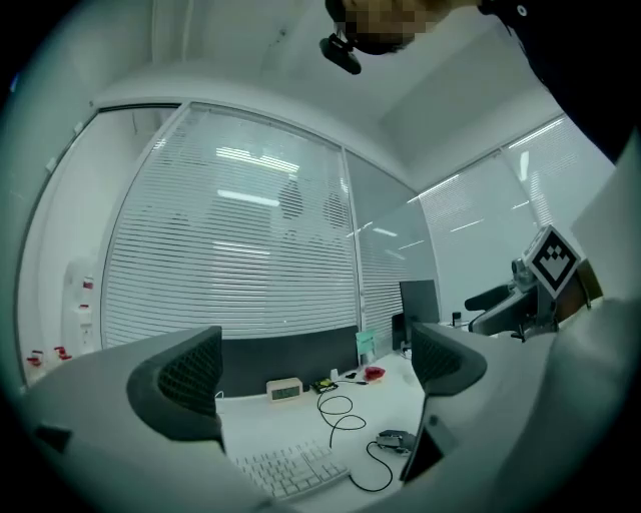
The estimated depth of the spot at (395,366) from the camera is 765 millimetres.
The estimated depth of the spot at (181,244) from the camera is 520 millimetres.
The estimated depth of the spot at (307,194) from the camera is 916 millimetres.
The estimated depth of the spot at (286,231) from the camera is 779 millimetres.
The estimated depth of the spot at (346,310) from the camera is 808 millimetres.
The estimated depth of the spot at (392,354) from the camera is 898 millimetres.
